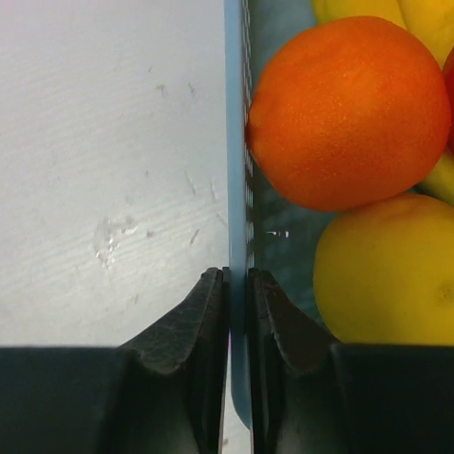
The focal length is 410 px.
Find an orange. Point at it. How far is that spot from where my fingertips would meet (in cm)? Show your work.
Where the fingertips would meet: at (237, 276), depth ~ 14.9 cm
Orange: at (347, 125), depth ~ 13.2 cm
Ahead = object depth - fingertip depth = 13.2 - 14.9 = -1.7 cm
Right of the fingertips ~ 3.6 cm
Down from the fingertips ~ -5.1 cm
Total distance = sqrt(ahead**2 + right**2 + down**2) = sqrt((-1.7)**2 + 3.6**2 + (-5.1)**2) = 6.5 cm
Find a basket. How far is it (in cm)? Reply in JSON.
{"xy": [274, 229], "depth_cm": 21.4}
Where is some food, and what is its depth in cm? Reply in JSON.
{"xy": [406, 273], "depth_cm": 14.8}
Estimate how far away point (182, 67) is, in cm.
22.5
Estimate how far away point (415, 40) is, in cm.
13.7
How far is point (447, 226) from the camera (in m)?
0.15
